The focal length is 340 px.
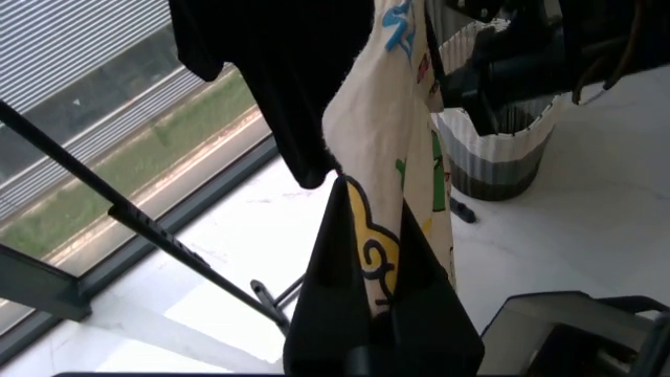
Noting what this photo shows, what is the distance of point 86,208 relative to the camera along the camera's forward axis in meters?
1.35

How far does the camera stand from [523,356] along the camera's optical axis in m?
0.72

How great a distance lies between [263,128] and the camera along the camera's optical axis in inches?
65.34

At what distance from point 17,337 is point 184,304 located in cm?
70.1

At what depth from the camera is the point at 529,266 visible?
1074mm

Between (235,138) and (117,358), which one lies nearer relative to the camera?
(117,358)

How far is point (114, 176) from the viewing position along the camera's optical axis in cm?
134.9

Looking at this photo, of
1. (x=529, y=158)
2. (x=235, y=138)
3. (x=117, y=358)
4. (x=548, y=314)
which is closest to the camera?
(x=548, y=314)

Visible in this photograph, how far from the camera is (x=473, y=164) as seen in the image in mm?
1045

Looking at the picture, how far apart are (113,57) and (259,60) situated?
0.78m

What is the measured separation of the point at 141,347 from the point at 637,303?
1489mm

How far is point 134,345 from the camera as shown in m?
1.26

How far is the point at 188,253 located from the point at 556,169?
48.84 inches

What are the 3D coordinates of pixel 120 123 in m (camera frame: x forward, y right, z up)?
(1.260, -0.783, 0.250)

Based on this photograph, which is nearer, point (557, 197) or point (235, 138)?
point (557, 197)

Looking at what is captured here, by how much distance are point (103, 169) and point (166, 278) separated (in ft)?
1.62

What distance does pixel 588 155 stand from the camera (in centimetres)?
122.7

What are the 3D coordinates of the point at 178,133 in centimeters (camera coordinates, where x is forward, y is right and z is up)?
(141.8, -64.0, 23.7)

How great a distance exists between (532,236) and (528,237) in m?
0.01

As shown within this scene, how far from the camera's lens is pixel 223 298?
1.28m

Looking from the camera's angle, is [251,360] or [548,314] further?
[251,360]

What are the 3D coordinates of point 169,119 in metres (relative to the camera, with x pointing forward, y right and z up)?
(1.361, -0.652, 0.282)

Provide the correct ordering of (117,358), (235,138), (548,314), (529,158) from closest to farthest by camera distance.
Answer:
(548,314), (529,158), (117,358), (235,138)
